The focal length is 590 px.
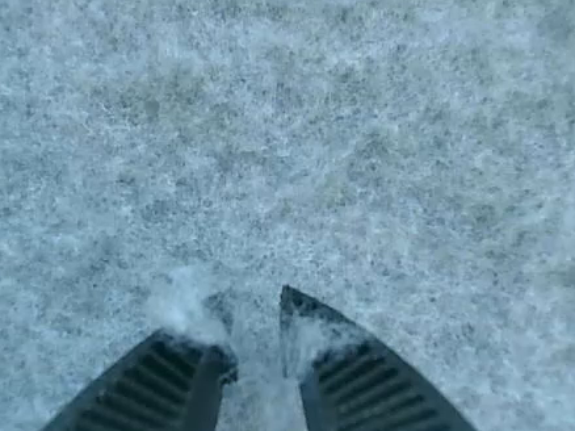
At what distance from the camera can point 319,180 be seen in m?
0.135

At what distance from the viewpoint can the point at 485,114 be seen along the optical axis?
133 mm

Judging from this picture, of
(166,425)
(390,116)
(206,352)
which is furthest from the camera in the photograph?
(390,116)

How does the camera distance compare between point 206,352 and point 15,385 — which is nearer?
point 206,352

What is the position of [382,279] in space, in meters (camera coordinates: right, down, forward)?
(0.021, 0.014, 0.133)

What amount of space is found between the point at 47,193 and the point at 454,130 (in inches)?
3.75

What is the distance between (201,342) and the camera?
11.7 centimetres

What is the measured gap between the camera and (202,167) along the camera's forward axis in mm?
137

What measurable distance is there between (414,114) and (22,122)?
0.092m

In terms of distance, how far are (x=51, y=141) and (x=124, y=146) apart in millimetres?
18

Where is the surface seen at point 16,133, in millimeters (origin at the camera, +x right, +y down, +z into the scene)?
(-65, -20, 141)

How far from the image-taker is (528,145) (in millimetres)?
132

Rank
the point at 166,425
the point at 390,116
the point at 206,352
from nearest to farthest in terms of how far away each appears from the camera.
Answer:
the point at 166,425
the point at 206,352
the point at 390,116

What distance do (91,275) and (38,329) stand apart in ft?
0.057

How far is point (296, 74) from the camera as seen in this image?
0.137 metres

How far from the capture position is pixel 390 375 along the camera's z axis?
102 mm

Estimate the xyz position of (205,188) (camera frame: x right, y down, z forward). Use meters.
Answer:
(-0.019, -0.006, 0.137)

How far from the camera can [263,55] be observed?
0.452 ft

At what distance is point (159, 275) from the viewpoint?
0.446ft

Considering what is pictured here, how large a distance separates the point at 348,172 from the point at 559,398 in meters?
0.066

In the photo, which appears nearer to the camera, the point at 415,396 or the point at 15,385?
the point at 415,396

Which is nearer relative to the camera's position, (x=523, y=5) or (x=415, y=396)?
(x=415, y=396)

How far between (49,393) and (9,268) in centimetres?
3.0
